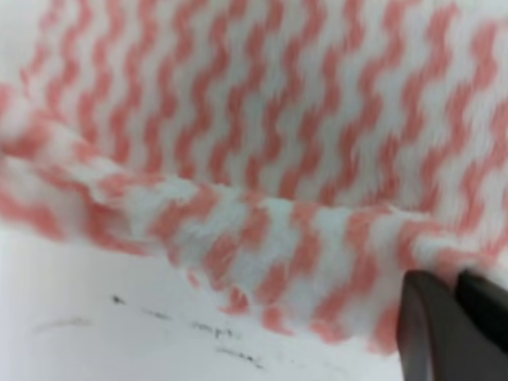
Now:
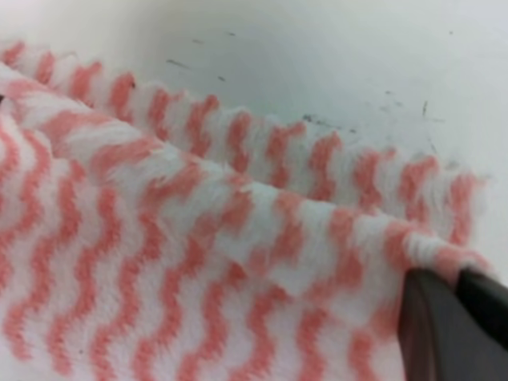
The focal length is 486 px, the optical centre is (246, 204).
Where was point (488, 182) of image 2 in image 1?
out of view
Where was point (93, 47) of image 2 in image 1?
out of view
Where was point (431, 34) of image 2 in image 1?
out of view
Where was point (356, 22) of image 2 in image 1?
out of view
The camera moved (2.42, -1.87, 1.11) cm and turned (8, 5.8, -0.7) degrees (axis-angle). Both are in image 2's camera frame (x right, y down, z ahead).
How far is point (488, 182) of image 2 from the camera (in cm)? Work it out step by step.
In image 1: out of view, so can't triangulate
Depth ≈ 17.2 cm
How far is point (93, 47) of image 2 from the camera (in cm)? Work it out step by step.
In image 1: out of view, so can't triangulate
Depth ≈ 19.3 cm
